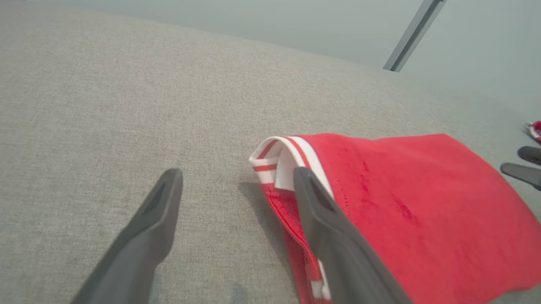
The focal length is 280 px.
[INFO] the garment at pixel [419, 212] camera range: 182 mm
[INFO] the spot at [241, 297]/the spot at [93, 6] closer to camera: the spot at [241, 297]
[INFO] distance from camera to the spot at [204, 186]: 190 mm
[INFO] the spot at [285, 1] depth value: 647 mm
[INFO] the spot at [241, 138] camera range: 233 mm
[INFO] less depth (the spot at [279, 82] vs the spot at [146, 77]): the spot at [146, 77]
